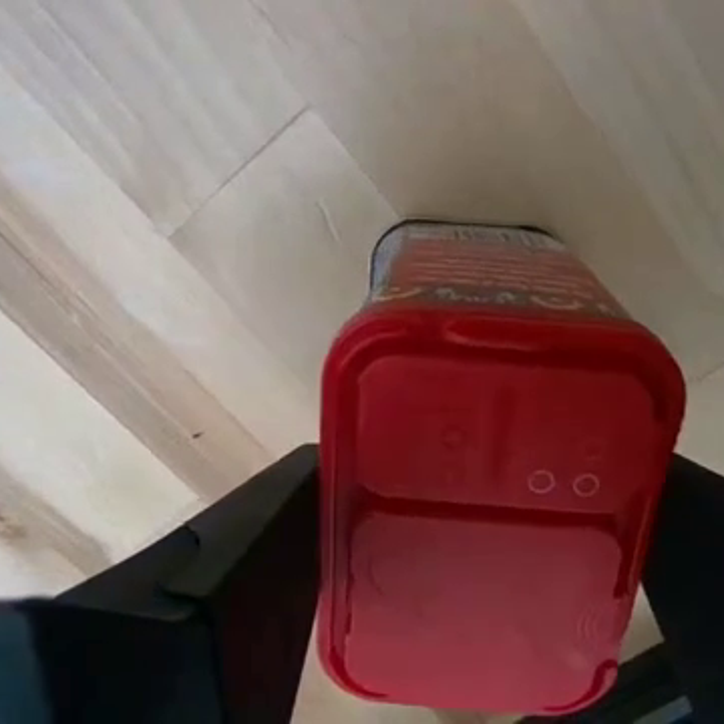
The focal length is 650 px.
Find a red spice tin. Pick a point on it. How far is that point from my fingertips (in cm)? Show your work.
Where the fingertips would meet: pixel (474, 482), depth: about 11.0 cm
Red spice tin: pixel (503, 391), depth: about 8.1 cm
Forward = object depth - fingertip depth = 8.1 - 11.0 = -2.9 cm
Right of the fingertips: about 0.1 cm
Down from the fingertips: about -1.6 cm
Total distance = sqrt(forward^2 + right^2 + down^2) = sqrt((-2.9)^2 + 0.1^2 + (-1.6)^2) = 3.3 cm
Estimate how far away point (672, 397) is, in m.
0.081
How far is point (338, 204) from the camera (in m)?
0.153
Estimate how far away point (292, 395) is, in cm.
17.1
